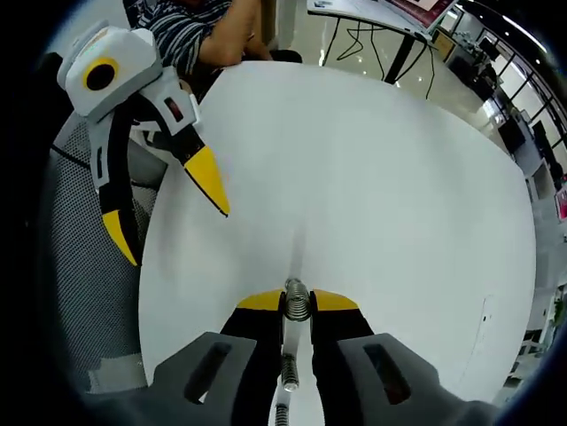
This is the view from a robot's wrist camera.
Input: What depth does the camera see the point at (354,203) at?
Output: Approx. 216 mm.
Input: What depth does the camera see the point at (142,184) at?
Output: Approx. 194 mm.
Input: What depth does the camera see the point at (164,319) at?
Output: Approx. 163 mm.
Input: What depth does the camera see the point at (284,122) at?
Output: Approx. 251 mm.
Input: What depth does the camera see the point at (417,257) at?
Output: Approx. 198 mm.
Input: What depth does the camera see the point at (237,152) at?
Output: Approx. 233 mm.
